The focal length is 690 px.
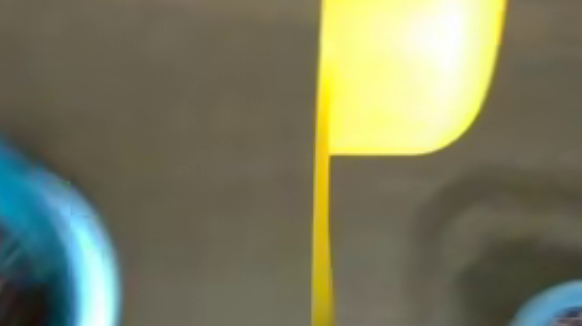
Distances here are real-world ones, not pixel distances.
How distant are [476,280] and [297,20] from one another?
18.8 centimetres

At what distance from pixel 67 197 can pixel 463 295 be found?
0.229m

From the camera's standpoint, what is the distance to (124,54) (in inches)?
16.29

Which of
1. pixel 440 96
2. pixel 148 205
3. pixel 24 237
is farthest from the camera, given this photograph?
pixel 148 205

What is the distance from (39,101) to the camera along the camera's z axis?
40.8 centimetres

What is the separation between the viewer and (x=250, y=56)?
416mm

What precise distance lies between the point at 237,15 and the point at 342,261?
159 mm

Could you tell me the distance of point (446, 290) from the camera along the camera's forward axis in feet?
1.312

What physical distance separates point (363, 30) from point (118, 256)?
0.325 meters

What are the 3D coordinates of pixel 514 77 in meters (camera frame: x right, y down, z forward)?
(0.140, -0.053, 0.421)

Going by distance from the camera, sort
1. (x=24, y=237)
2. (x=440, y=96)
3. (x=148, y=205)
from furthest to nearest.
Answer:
1. (x=148, y=205)
2. (x=24, y=237)
3. (x=440, y=96)

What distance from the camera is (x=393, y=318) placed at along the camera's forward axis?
0.396 meters

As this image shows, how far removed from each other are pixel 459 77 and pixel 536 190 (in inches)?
13.19

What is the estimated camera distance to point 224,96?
1.352ft

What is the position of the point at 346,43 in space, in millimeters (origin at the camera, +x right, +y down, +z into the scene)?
(8, -17, 97)

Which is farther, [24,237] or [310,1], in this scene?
[310,1]

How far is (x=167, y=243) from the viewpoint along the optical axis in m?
0.399

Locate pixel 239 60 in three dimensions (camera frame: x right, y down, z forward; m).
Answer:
(-0.030, -0.062, 0.416)

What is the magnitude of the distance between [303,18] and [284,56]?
0.090ft

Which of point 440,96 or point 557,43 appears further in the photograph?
point 557,43

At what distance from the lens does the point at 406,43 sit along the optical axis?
9.7 centimetres

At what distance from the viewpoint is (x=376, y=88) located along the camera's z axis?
0.099 metres

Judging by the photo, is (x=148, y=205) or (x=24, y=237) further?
(x=148, y=205)
